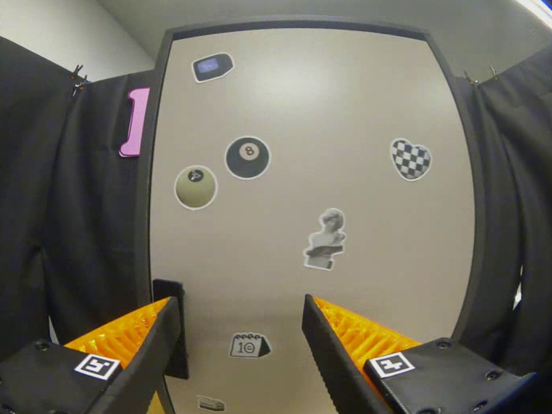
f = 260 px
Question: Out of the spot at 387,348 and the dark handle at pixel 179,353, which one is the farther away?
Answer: dark handle at pixel 179,353

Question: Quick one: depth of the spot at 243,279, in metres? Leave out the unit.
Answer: 0.238

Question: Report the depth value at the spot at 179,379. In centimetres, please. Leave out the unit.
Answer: 22.9

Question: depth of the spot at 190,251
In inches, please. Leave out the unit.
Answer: 9.5

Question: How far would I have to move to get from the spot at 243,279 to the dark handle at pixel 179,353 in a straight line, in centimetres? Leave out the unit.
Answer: 12.3

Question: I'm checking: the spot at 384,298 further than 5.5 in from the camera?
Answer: Yes

